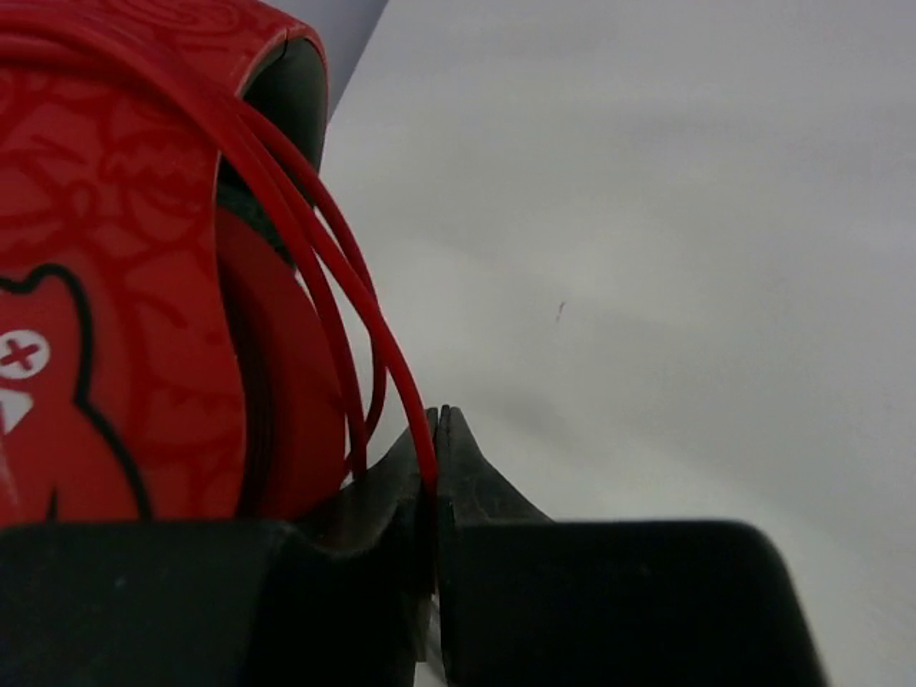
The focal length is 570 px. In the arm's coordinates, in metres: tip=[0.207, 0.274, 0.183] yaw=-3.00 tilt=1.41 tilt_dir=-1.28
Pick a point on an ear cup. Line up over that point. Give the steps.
Ear cup: pixel (129, 329)
Spot straight below the gripper: (694, 507)
Error right in the picture ~ 0.015 m, ignoring height (the point only appears left of the landing spot because of the viewpoint)
Error up in the picture ~ -0.011 m, ignoring height (the point only appears above the landing spot because of the viewpoint)
Picture right, in the arm's axes = (cos(yaw), sin(yaw)) = (cos(-3.00), sin(-3.00)) = (-0.990, -0.141)
Picture up, in the arm's axes = (-sin(yaw), cos(yaw)) = (0.141, -0.990)
Move = error right * picture right + error up * picture up = 0.015 * (-0.990, -0.141) + (-0.011) * (0.141, -0.990) = (-0.016, 0.009) m
Target = tip + move = (0.207, 0.274) + (-0.016, 0.009) = (0.191, 0.283) m
Distance to move = sqrt((-0.016)**2 + 0.009**2) = 0.018 m
Lined up before the move (within 0.02 m)? 0.018 < 0.02, so yes
